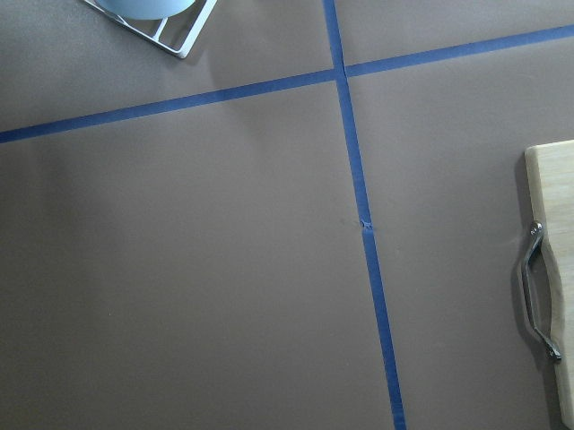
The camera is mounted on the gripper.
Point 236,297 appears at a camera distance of 37 centimeters.
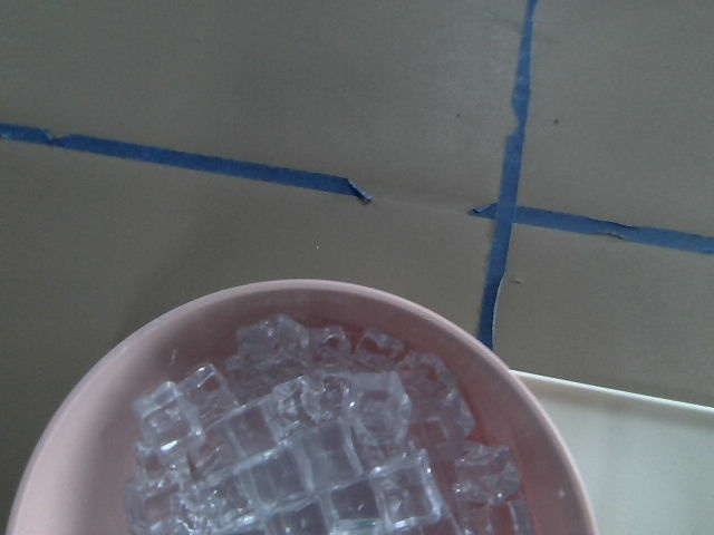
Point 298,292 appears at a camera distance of 21 centimeters.
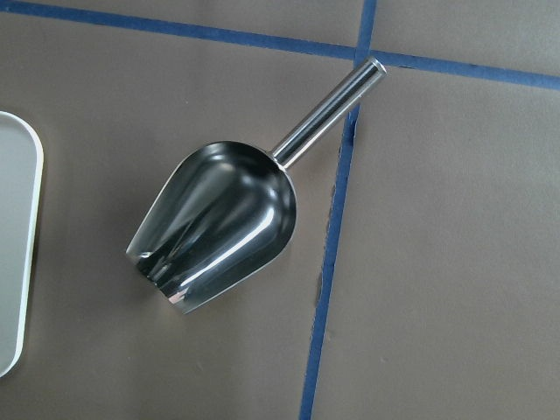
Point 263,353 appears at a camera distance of 34 centimeters.
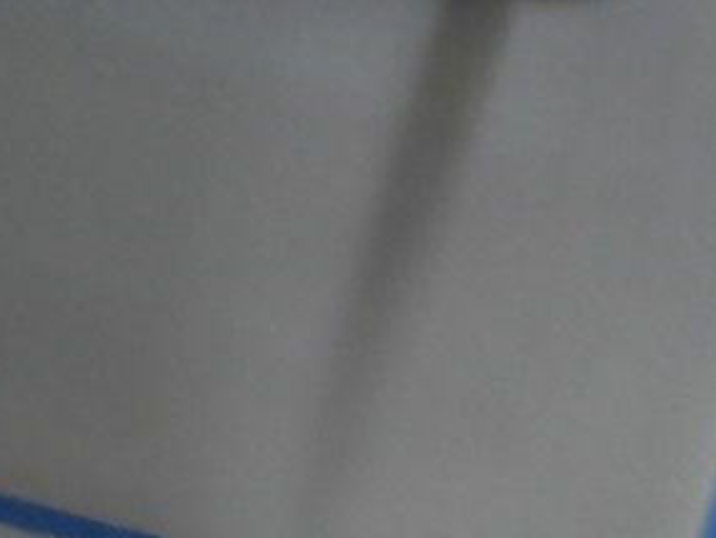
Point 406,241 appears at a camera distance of 38 centimeters.
